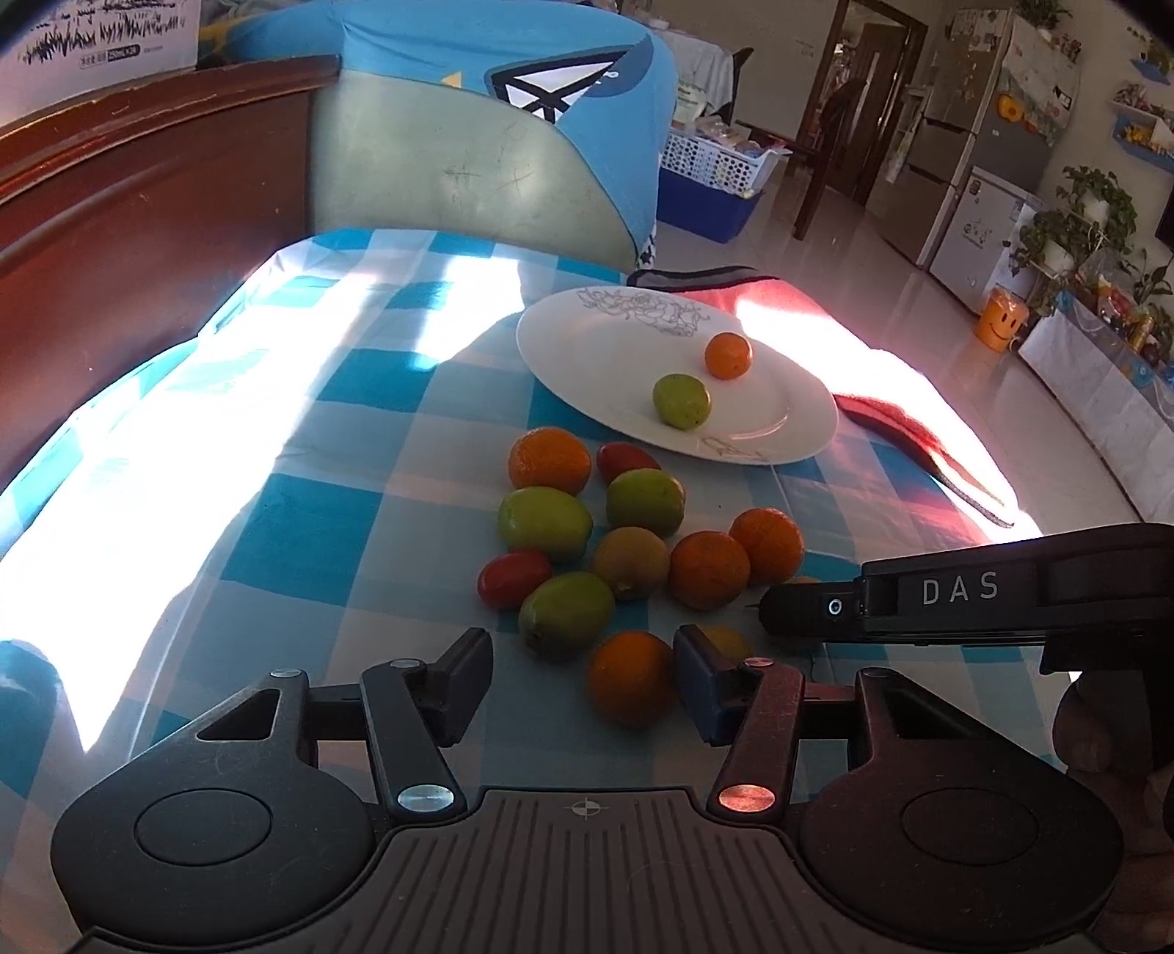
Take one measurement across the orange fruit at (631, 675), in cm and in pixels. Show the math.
Physical span ~ 3.2 cm
Endpoints: (631, 630), (631, 729)
Span in the image = 729 - 630 = 99 px
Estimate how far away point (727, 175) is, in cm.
149.8
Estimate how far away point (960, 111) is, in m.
1.933
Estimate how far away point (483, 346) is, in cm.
31.7
